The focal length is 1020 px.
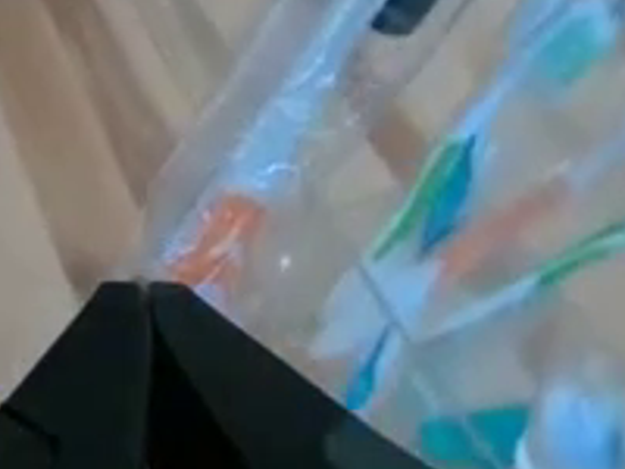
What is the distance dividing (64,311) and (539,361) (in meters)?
0.202

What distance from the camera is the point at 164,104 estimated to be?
19.50 inches

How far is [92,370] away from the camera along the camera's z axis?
82mm

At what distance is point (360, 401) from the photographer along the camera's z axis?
0.396m

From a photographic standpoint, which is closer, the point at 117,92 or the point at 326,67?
the point at 326,67

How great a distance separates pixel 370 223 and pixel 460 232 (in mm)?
111

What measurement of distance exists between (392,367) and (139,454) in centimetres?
32.8

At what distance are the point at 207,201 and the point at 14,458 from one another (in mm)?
75

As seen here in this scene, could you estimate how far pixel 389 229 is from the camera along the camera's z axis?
382 mm

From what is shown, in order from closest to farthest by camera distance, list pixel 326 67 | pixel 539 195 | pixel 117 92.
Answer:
1. pixel 326 67
2. pixel 539 195
3. pixel 117 92

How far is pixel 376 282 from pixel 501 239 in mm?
45

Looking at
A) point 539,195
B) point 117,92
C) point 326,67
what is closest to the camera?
point 326,67

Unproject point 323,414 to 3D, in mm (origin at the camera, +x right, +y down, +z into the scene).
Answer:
(0, 13, 78)

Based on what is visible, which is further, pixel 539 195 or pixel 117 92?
pixel 117 92

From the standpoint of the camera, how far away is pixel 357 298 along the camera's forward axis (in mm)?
390

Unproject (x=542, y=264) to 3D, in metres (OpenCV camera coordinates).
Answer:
(0.073, 0.009, 0.370)

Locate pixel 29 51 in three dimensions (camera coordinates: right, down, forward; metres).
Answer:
(-0.139, -0.091, 0.488)

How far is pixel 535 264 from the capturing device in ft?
1.216

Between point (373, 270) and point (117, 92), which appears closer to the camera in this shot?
point (373, 270)

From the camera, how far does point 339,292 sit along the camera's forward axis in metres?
0.398

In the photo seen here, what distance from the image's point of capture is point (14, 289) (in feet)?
1.304

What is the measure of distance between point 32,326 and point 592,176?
0.674ft

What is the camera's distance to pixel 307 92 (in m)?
0.138
